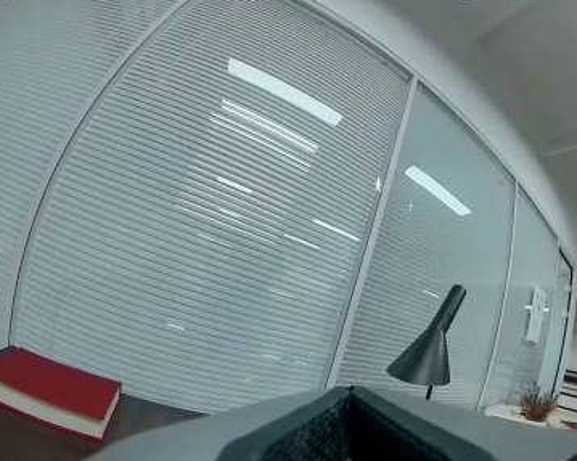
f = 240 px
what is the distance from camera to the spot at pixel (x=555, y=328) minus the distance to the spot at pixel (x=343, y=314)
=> 58.5 centimetres
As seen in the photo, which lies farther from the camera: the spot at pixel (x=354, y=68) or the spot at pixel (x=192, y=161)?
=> the spot at pixel (x=354, y=68)
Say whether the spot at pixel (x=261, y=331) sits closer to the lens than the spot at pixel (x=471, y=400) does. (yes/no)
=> yes
